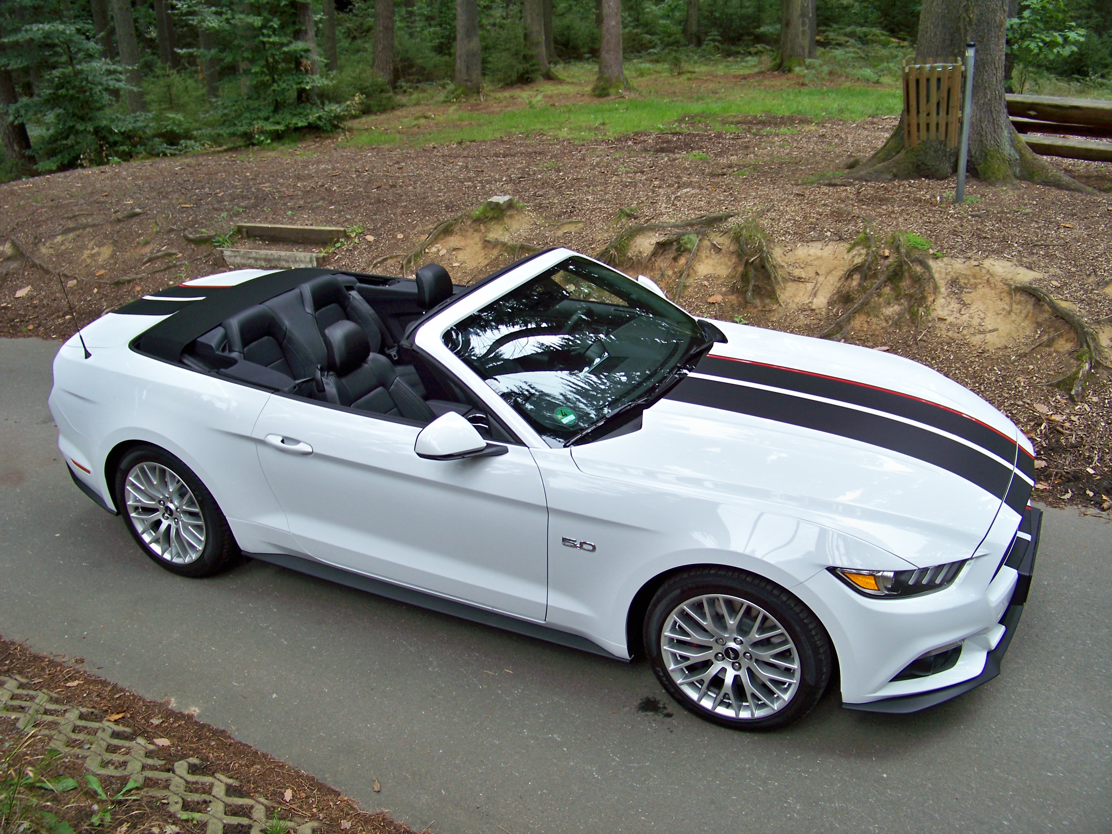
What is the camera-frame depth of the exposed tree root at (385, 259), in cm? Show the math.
Edges: (367, 269), (406, 255)
Real size across the line of sight ≈ 33.5 cm
Size in the image = √((406 - 367)² + (269 - 255)²) = 41 px
Focal length ≈ 1060 px
Distance from the camera = focal length × real size / size in the image = 1060 × 33.5 / 41 = 866.1 cm
